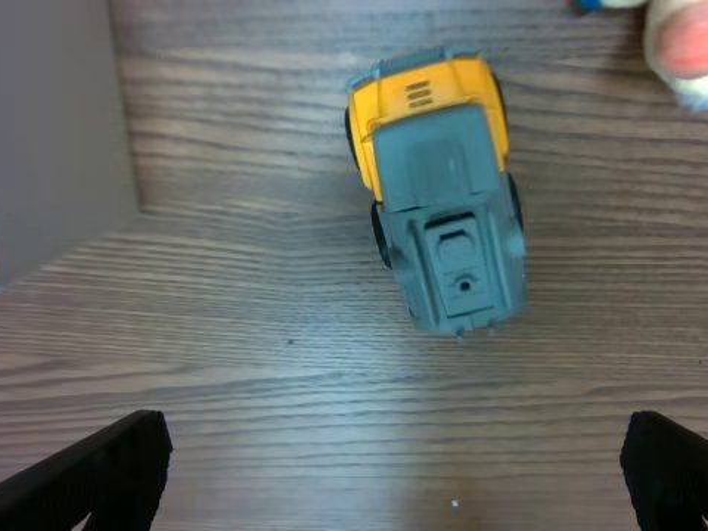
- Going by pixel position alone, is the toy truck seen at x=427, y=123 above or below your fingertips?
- Above.
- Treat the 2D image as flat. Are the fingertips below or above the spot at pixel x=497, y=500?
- Above.
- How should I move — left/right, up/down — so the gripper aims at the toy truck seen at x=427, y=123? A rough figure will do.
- 0 inches to the right / 2 inches up.
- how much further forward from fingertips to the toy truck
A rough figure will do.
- 3 inches.
